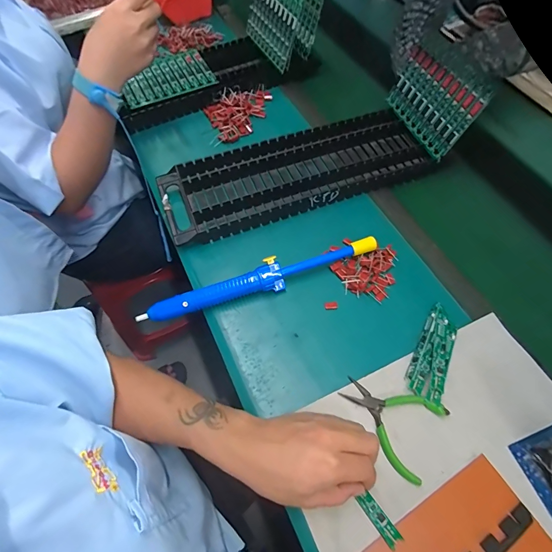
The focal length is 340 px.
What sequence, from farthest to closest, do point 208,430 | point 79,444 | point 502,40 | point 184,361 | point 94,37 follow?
point 184,361, point 502,40, point 94,37, point 208,430, point 79,444

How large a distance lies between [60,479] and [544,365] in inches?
20.00

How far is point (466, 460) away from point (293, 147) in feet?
1.57

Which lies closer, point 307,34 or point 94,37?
point 94,37

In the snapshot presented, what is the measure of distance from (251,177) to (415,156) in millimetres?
265

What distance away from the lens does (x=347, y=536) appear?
1.067 feet

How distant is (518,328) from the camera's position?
17.68 inches

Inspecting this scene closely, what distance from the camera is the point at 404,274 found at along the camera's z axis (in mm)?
462

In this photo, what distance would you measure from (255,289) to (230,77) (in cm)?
44.2

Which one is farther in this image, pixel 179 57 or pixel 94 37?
pixel 179 57

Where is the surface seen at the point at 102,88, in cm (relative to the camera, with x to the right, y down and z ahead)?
(-21.9, -23.7, 42.4)

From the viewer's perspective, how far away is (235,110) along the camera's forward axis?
1.976 ft

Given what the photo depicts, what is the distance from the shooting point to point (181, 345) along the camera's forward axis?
3.853ft

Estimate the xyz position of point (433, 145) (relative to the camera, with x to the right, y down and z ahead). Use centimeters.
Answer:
(24.7, -20.4, 52.5)

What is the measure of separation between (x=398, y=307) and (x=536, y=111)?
0.49 m

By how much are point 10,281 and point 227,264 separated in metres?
0.28

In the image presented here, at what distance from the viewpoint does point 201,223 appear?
0.50 metres

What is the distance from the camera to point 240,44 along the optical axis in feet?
2.25

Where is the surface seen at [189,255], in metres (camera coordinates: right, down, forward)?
(-0.123, -0.029, 0.480)

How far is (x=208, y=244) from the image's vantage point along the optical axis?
488 millimetres

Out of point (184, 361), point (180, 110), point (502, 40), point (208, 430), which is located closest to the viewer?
point (208, 430)

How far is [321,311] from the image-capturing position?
43.7 centimetres

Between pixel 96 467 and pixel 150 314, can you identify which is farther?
pixel 150 314
